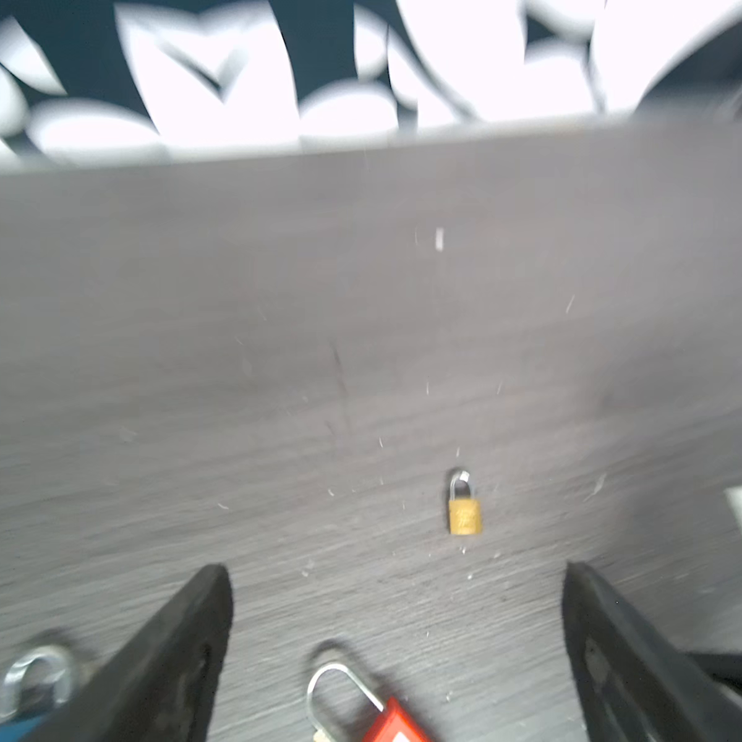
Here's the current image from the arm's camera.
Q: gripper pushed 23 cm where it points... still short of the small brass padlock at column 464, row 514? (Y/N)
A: N.
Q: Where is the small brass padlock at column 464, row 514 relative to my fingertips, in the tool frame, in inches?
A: Right: 1.9 in, then down: 4.7 in, then forward: 5.3 in.
